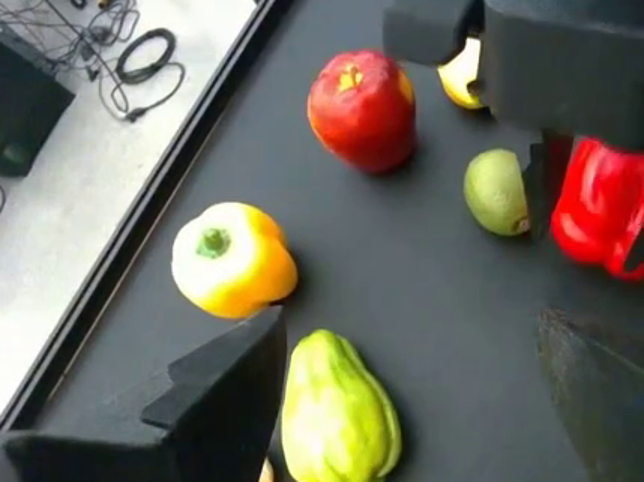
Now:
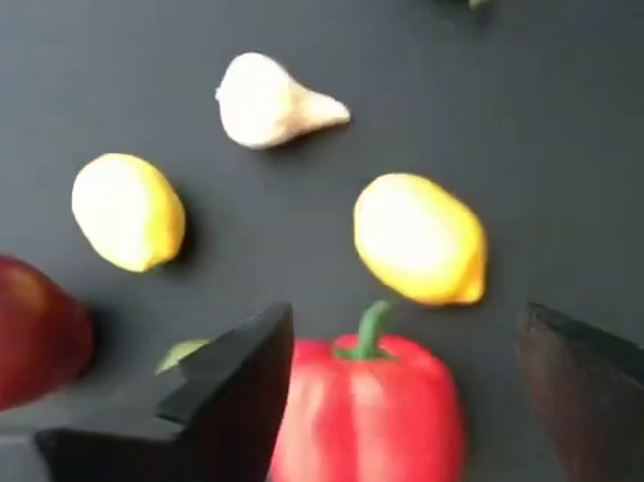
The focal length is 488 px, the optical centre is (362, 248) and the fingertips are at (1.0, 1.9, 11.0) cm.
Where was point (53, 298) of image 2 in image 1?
[413, 100]
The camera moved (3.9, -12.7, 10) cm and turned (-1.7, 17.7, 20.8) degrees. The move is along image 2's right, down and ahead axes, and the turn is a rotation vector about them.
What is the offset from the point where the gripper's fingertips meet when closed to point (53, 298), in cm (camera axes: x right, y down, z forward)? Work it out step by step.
In image 1: (413, 100)
Lens distortion: small
With the camera's turn undone = (413, 100) rotated by (1.7, -17.7, -20.8) degrees = (202, 98)
Parallax in y = 98 - 298 = -200 px
Pixels from centre = 98 - 248 = -150 px
Depth = (focal length * move down - pixels from centre * move ahead) / parallax = (488 * (-12.7) - (-150) * 10) / (-200) = (-6197.6 - (-1500)) / (-200) = -4697.6 / (-200) = 23.5 cm
Right of the camera ~ -15.1 cm
Down from the camera ~ 2.4 cm
From the fingertips = (right, down, depth) - fingertips = (-15.1, 2.4, 23.5) - (1.0, 1.9, 11.0) = (-16.1, 0.5, 12.5) cm
Is that point where the fingertips would close? no
